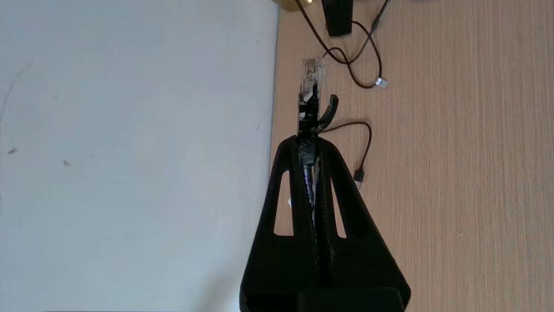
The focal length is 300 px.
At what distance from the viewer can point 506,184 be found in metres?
0.338

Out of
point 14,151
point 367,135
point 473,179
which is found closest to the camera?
point 14,151

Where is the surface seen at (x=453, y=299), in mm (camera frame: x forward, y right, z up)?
(354, 216, -176)

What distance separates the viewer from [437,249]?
1.223 ft

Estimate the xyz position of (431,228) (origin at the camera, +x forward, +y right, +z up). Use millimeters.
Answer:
(381, 202, -95)

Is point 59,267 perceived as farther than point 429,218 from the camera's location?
No

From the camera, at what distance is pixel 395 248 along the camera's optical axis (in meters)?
0.406

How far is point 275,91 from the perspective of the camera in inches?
24.05

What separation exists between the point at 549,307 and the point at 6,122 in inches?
23.35

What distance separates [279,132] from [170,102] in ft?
0.721

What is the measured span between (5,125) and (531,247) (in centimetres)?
57.3

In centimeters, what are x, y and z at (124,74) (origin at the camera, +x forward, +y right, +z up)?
(39.4, -20.2, 10.8)

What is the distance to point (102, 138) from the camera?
37.2 centimetres

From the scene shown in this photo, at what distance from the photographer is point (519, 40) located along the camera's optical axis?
35.3 cm

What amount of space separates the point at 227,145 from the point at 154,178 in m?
0.140

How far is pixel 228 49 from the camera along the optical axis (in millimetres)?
526

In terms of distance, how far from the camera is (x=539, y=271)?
309mm

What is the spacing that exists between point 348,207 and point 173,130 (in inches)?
15.45

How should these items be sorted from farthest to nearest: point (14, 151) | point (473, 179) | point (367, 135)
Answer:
1. point (367, 135)
2. point (473, 179)
3. point (14, 151)

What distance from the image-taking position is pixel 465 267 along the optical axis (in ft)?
1.151

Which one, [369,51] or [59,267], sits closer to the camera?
[59,267]

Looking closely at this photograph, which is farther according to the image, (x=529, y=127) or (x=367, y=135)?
(x=367, y=135)

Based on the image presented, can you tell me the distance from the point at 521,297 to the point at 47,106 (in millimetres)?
564
